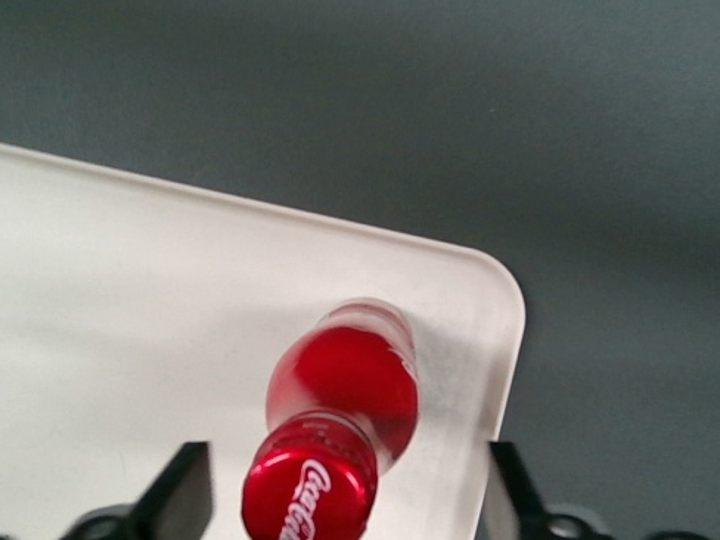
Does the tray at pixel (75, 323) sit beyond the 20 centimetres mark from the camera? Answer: yes
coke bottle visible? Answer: yes
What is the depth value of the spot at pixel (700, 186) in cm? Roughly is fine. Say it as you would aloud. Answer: twenty-nine centimetres
